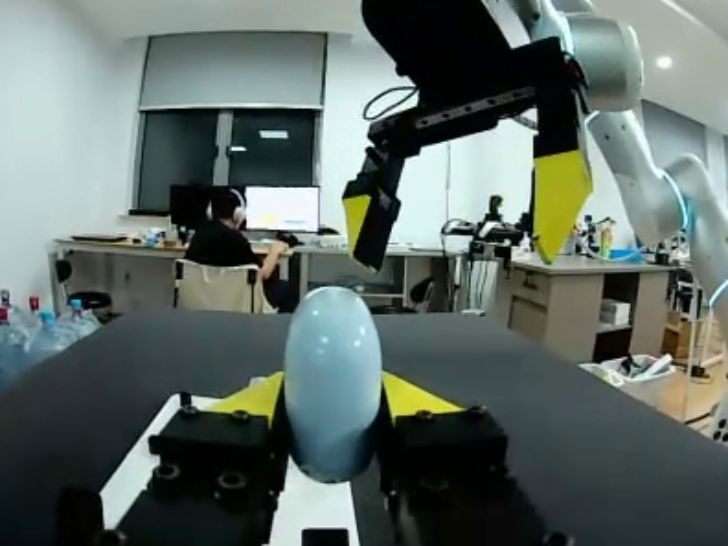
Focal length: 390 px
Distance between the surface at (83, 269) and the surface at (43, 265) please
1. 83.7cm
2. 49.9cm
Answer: 2.
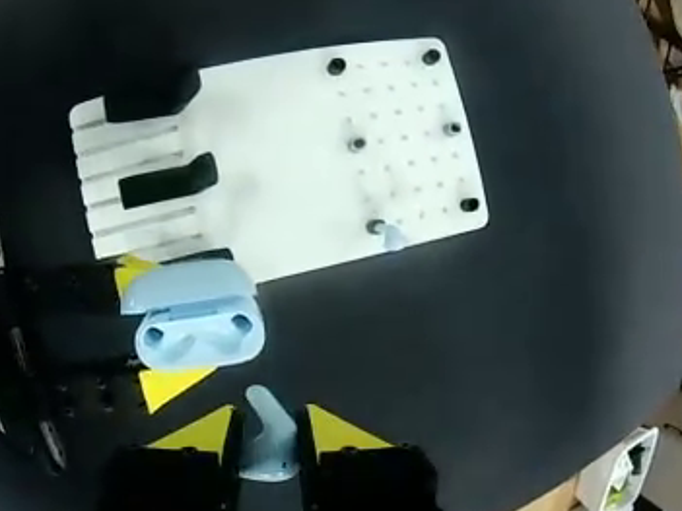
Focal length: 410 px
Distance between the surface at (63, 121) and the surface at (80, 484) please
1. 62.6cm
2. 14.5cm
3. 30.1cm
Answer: 3.
